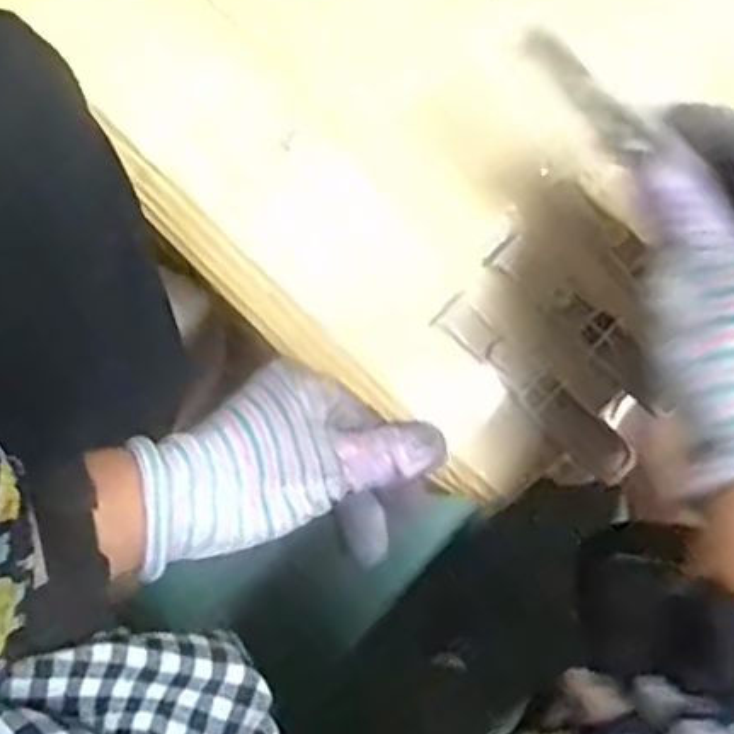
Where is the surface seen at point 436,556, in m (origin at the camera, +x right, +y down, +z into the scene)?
(0.048, 0.132, 0.725)

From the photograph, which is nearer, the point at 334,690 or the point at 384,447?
the point at 384,447

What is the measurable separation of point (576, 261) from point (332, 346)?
11.5 cm

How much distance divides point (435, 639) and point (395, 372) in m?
0.328

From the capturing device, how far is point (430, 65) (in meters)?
0.443

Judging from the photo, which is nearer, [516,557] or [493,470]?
[493,470]

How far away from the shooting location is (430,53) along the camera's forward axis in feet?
1.453

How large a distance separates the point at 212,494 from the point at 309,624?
35.7cm

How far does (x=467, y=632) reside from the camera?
706mm

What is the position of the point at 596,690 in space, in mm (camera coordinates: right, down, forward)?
(66, 92, 306)

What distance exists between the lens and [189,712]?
17.62 inches

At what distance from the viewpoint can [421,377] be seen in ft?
1.438

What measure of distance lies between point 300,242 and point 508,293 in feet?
0.319

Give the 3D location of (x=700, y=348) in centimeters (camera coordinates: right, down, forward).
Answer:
(10.2, -0.7, 31.3)

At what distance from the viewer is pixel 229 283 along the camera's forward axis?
44.4 cm

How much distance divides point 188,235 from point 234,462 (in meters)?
0.111

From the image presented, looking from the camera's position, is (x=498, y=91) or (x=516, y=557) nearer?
(x=498, y=91)

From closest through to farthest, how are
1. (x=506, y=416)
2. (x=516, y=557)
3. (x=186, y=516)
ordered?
(x=186, y=516) → (x=506, y=416) → (x=516, y=557)

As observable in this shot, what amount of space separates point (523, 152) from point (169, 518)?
0.738 feet

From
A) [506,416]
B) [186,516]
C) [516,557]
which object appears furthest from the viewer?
[516,557]

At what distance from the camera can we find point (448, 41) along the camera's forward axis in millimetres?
443

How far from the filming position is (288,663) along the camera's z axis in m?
0.718

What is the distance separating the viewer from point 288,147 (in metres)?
0.443
